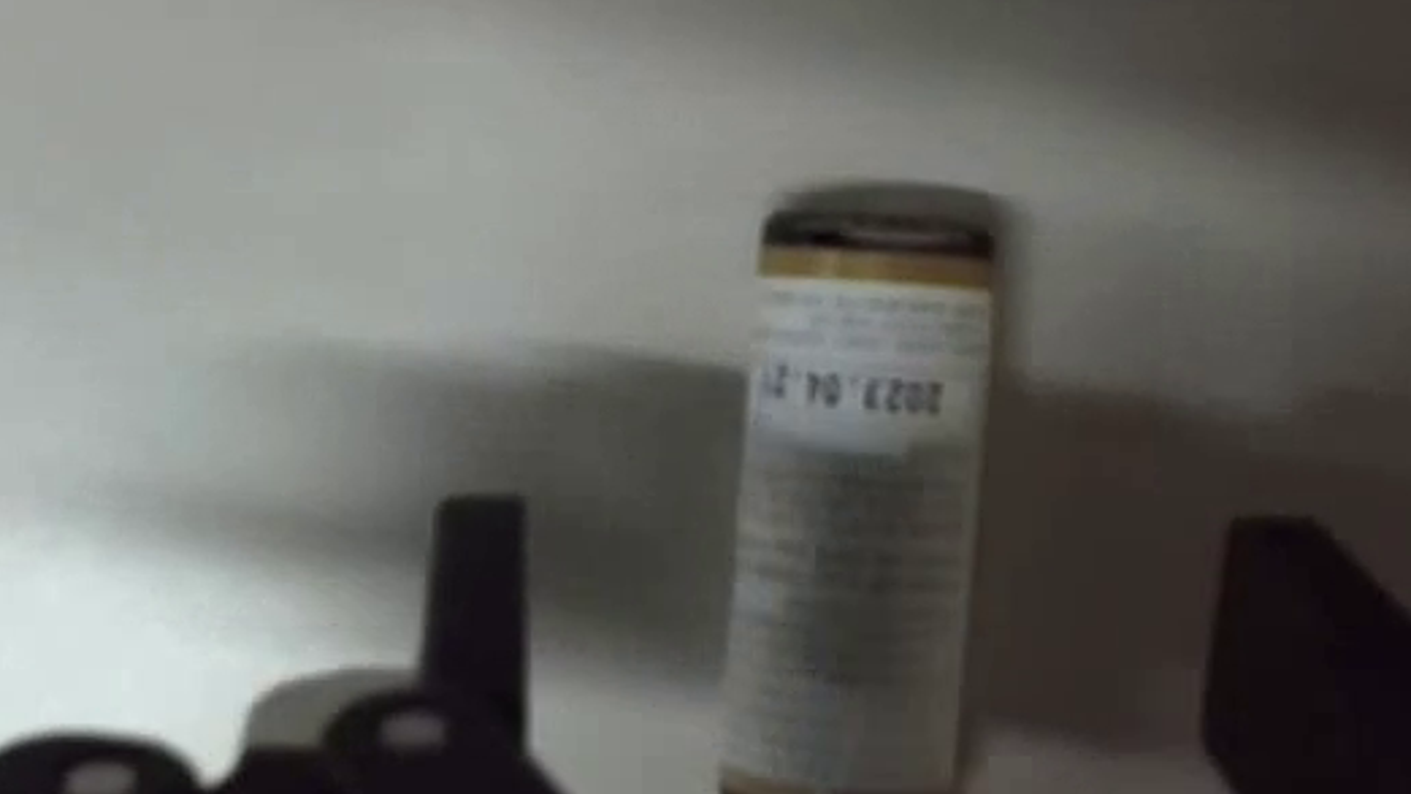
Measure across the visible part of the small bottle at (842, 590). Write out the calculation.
Actual size ≈ 2.3 cm
Edge pixels: (733, 581), (968, 602)
Size in the image = √((968 - 733)² + (602 - 581)²) = 236 px
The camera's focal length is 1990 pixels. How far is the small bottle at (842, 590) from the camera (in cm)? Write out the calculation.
Distance from the camera = focal length · actual size / size in the image = 1990 · 2.3 / 236 = 19.4 cm
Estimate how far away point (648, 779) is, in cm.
21.7
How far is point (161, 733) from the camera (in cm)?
21.7
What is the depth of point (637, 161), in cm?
21.1
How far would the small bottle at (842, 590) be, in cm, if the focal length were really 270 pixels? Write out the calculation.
Distance from the camera = focal length · actual size / size in the image = 270 · 2.3 / 236 = 2.6 cm
